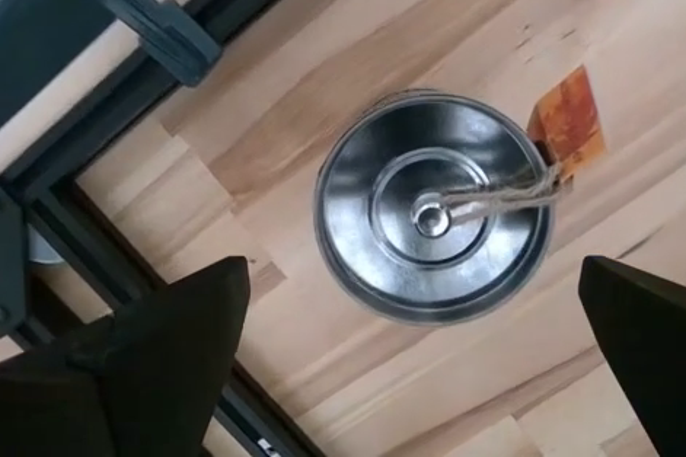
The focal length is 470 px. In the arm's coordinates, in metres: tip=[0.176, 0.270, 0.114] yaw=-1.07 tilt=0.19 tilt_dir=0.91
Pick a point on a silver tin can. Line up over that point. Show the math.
Silver tin can: pixel (433, 272)
Going straight down, the gripper lands at: (419, 238)
Gap right in the image ≈ 0.004 m
Gap up in the image ≈ -0.013 m
Image right, in the arm's axes = (cos(yaw), sin(yaw)) = (cos(-1.07), sin(-1.07)) = (0.480, -0.877)
Image up, in the arm's axes = (-sin(yaw), cos(yaw)) = (0.877, 0.480)
Move = gap right × image right + gap up × image up = 0.004 × (0.480, -0.877) + (-0.013) × (0.877, 0.480) = (-0.009, -0.010) m
Target = tip + move = (0.176, 0.270) + (-0.009, -0.010) = (0.167, 0.260) m
Distance to move = √((-0.009)² + (-0.010)²) = 0.013 m
Lined up before the move (within 0.02 m)? 0.013 < 0.02, so yes
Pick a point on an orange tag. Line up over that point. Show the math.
Orange tag: pixel (565, 131)
Going straight down, the gripper lands at: (419, 238)
Gap right in the image ≈ 0.046 m
Gap up in the image ≈ 0.033 m
Image right, in the arm's axes = (cos(yaw), sin(yaw)) = (cos(-1.07), sin(-1.07)) = (0.480, -0.877)
Image up, in the arm's axes = (-sin(yaw), cos(yaw)) = (0.877, 0.480)
Move = gap right × image right + gap up × image up = 0.046 × (0.480, -0.877) + 0.033 × (0.877, 0.480) = (0.051, -0.025) m
Target = tip + move = (0.176, 0.270) + (0.051, -0.025) = (0.227, 0.245) m
Distance to move = √(0.051² + (-0.025)²) = 0.057 m
Lined up before the move (within 0.02 m)? 0.057 ≥ 0.02, so no
